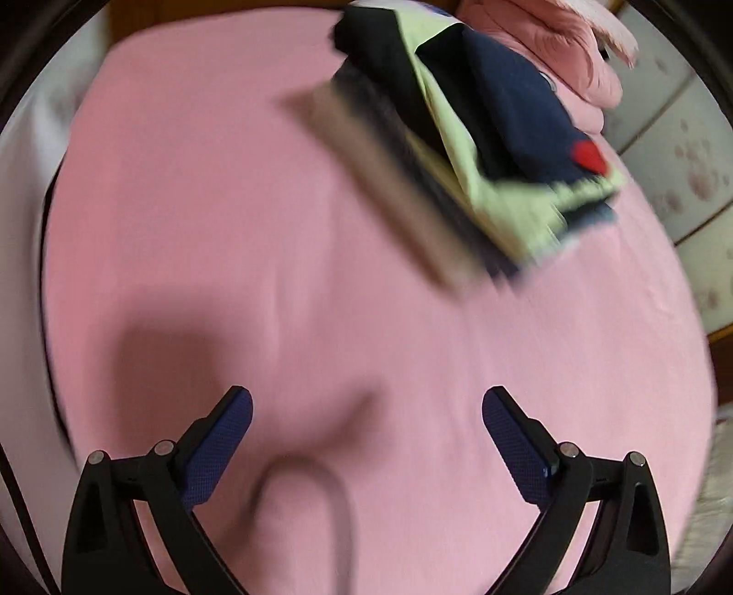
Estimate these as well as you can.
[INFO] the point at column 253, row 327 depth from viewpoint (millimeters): 174
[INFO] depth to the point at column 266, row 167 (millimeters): 224
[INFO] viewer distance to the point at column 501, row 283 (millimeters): 247
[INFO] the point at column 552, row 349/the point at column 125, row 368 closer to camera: point at column 125, row 368
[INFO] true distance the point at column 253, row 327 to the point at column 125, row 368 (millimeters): 105
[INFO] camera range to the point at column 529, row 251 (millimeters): 176
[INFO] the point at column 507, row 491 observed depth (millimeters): 177
